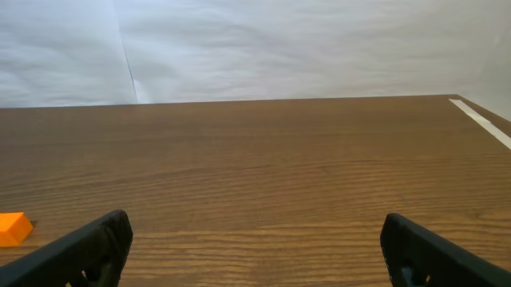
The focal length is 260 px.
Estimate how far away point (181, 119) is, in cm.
54.1
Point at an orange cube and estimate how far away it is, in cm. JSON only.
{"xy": [17, 227], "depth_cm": 28.8}
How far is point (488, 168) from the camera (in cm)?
39.8
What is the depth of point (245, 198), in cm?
34.9
